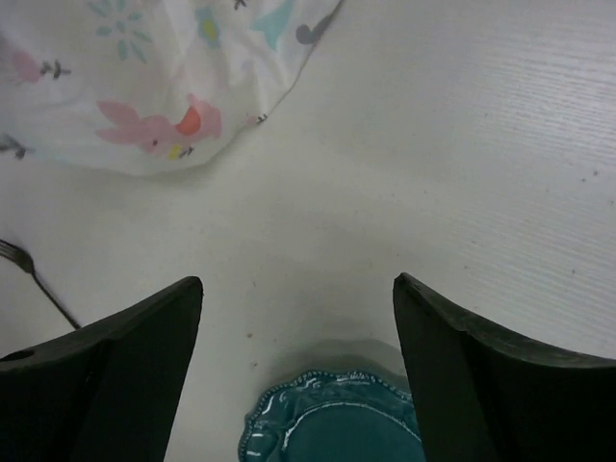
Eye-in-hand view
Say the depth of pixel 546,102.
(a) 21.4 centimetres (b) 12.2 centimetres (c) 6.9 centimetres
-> (a)
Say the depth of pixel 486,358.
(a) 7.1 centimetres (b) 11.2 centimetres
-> (a)
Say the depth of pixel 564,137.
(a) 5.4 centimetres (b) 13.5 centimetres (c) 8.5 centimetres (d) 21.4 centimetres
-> (d)
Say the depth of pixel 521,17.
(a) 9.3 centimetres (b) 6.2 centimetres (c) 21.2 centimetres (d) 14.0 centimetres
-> (c)
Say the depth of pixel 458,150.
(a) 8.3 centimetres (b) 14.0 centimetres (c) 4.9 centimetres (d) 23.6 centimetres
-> (d)
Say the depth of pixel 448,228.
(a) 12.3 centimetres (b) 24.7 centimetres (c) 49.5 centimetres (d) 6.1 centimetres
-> (b)
